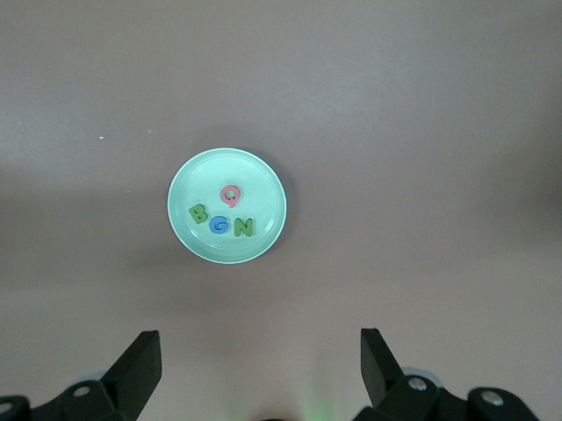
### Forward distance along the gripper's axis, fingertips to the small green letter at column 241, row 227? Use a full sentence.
Moving straight along its axis, the tool tip reaches the level of the small green letter at column 241, row 227 after 0.434 m.

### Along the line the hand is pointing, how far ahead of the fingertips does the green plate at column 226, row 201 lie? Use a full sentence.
Depth-wise, along the approach, the green plate at column 226, row 201 lies in front of the fingers by 0.428 m.

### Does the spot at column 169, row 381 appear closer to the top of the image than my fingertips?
No.

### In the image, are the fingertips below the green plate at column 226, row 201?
Yes.

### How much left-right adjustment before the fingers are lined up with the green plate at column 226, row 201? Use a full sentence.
The arm's lateral step to align the jaws with the green plate at column 226, row 201 is 0.081 m left.

